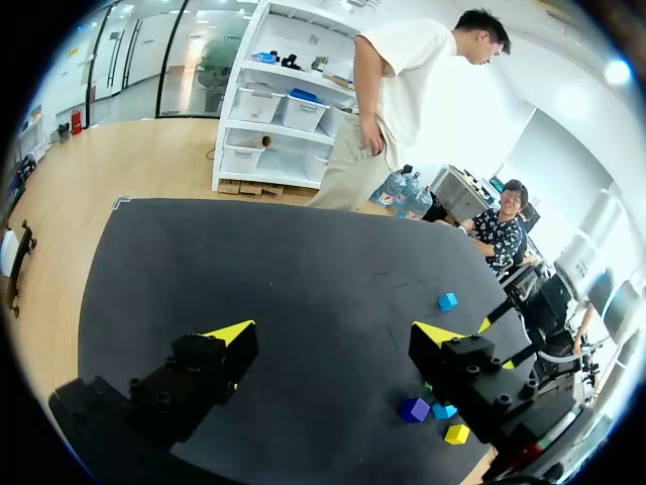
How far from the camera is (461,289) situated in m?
0.516

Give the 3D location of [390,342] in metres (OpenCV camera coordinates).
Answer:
(0.095, 0.158, 0.320)

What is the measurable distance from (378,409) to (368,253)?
1.005ft

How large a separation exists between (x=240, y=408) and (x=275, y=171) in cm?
157.0

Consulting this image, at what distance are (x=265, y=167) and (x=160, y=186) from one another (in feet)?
2.797

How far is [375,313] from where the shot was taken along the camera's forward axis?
0.348 m

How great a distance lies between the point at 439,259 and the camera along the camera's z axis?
0.567 metres

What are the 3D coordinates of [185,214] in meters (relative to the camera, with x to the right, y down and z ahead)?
(-0.259, -0.057, 0.305)

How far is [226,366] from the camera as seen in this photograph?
69mm

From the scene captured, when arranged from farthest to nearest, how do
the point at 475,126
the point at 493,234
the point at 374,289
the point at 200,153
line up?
the point at 475,126, the point at 200,153, the point at 493,234, the point at 374,289

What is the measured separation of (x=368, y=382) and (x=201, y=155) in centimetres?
209.7

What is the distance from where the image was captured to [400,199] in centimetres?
210.4

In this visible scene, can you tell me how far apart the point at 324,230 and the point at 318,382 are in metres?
0.286

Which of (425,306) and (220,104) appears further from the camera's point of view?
(220,104)

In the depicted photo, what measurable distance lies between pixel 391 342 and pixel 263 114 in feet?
4.503

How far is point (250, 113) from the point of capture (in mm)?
1068

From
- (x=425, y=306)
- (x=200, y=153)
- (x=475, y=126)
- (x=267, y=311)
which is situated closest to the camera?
(x=267, y=311)

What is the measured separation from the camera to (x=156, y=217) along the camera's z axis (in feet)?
0.889

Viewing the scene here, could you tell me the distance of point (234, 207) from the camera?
0.369 meters

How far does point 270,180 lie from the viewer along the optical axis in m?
1.460

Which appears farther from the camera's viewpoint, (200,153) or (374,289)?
(200,153)

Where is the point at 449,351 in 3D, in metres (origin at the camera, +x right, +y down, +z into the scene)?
(0.045, 0.040, 0.066)

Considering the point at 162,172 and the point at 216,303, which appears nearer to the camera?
the point at 216,303
